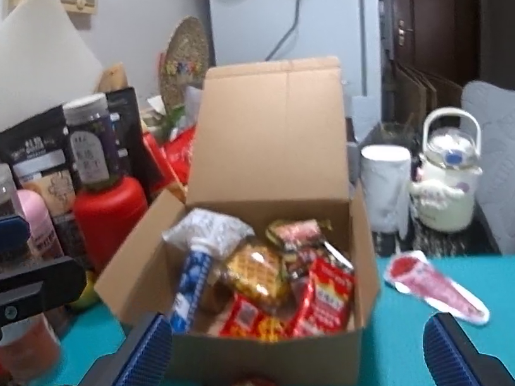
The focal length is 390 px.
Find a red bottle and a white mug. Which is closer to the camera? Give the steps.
Red bottle: at (110, 210), depth ~ 43.5 cm
White mug: at (385, 185), depth ~ 59.1 cm
Depths: 43.5 < 59.1
Closer: red bottle
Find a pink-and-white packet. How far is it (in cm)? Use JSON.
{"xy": [436, 287], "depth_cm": 46.4}
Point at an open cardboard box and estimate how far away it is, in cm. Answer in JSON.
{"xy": [268, 355], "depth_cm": 33.0}
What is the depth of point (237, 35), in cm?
108.9
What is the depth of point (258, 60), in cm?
111.3
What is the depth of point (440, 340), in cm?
10.3
